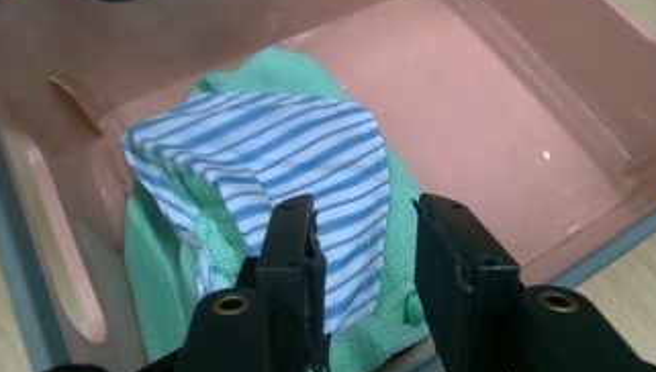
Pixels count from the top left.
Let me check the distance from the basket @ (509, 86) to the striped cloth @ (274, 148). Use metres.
The vector from the basket @ (509, 86) to the striped cloth @ (274, 148) has a length of 0.143 m.
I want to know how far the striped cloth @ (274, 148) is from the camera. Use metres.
In camera coordinates, the striped cloth @ (274, 148) has a depth of 0.197 m.
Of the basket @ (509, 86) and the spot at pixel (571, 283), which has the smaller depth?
When the basket @ (509, 86) and the spot at pixel (571, 283) are compared by distance to the camera, the closer is the spot at pixel (571, 283).
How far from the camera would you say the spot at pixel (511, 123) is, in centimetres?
The spot at pixel (511, 123) appears at a camera distance of 24.1 cm.
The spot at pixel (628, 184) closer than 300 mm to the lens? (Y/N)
Y
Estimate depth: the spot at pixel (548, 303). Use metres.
Relative to the camera, the spot at pixel (548, 303) sits at a depth of 0.067 m.
